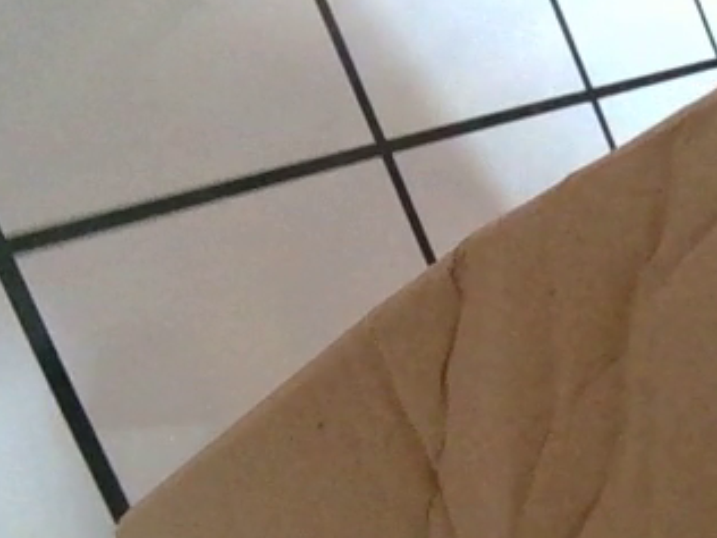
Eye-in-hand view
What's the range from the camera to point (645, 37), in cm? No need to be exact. Approximately 33 centimetres.
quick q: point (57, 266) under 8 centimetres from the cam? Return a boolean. False
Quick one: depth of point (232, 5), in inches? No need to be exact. 9 inches or so.
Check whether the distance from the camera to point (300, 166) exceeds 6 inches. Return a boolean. True
